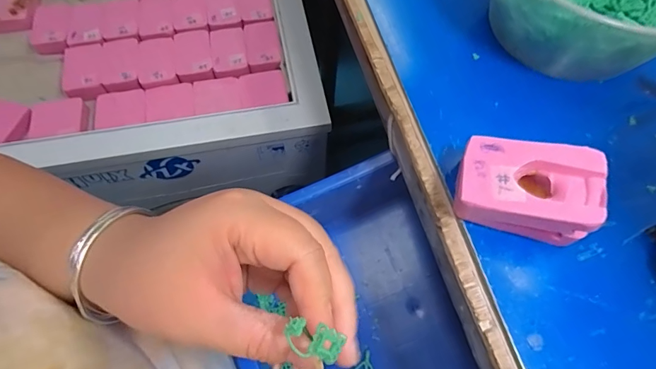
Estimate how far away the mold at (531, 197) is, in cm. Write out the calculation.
Endpoints: (456, 182), (607, 200)
Physical size ≈ 8.8 cm
Size in pixels = sqrt((607 - 456)^2 + (200 - 182)^2) = 152 px
Focal length ≈ 410 px
Distance = focal length * physical size / size in pixels = 410 * 8.8 / 152 = 23.7 cm
